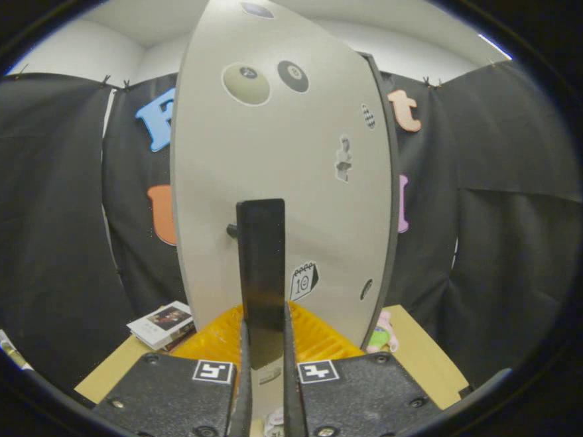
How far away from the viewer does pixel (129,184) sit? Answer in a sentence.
The estimated depth of pixel (129,184) from the camera is 812 mm.
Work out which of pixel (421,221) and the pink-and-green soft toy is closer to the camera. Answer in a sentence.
Checking pixel (421,221) against the pink-and-green soft toy, the one with less depth is the pink-and-green soft toy.
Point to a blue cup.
No blue cup in view, so I can't say.
